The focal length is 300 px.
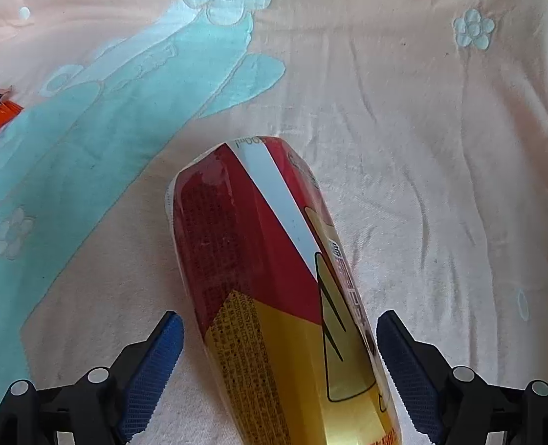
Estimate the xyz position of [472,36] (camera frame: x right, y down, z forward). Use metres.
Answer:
(0.188, -0.182, 0.200)

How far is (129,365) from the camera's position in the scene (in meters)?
0.077

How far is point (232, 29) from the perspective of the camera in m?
0.288

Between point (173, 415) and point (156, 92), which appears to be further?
point (156, 92)

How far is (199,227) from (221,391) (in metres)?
0.069

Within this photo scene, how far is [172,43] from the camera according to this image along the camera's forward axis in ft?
1.002

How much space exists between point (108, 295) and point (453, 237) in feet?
0.833

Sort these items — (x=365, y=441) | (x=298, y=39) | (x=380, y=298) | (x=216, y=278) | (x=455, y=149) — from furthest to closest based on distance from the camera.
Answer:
(x=298, y=39) > (x=455, y=149) > (x=380, y=298) > (x=216, y=278) > (x=365, y=441)

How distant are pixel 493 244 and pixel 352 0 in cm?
25.9

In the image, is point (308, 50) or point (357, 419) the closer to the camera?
point (357, 419)

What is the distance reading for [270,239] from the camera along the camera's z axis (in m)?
0.112

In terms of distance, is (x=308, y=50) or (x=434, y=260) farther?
(x=308, y=50)

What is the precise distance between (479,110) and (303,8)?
198mm

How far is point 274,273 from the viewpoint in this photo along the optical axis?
0.352 ft

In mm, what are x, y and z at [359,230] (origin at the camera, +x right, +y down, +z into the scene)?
(60, 6, 205)

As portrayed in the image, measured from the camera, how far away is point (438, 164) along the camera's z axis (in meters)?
0.248

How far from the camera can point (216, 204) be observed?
123 millimetres

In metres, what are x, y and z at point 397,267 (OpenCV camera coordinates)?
(0.084, 0.031, 0.193)

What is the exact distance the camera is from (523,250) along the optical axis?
0.214 metres

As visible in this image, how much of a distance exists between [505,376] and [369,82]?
292 mm

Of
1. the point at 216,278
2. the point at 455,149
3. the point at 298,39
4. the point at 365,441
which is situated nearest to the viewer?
the point at 365,441

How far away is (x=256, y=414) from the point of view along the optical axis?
93 mm

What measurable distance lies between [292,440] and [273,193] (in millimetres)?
95
